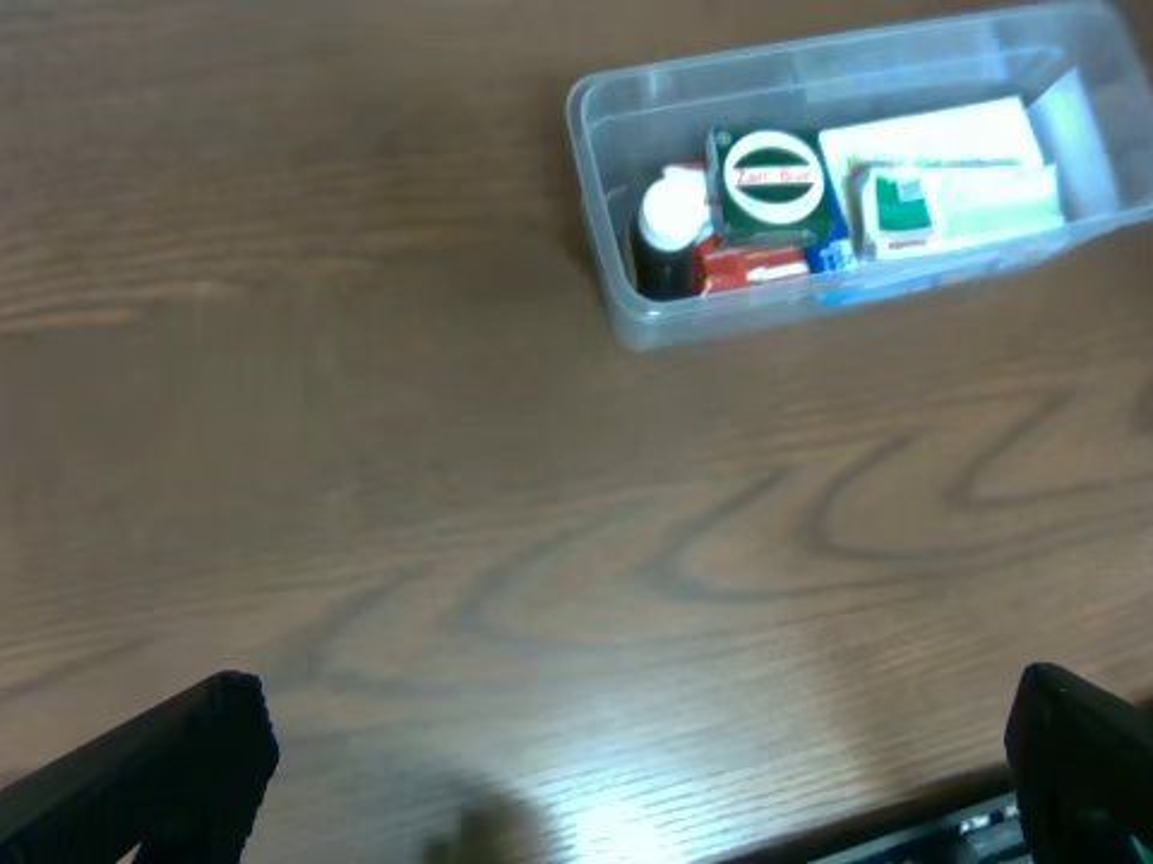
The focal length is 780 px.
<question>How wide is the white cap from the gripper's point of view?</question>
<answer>Best guess: 3.2cm.</answer>
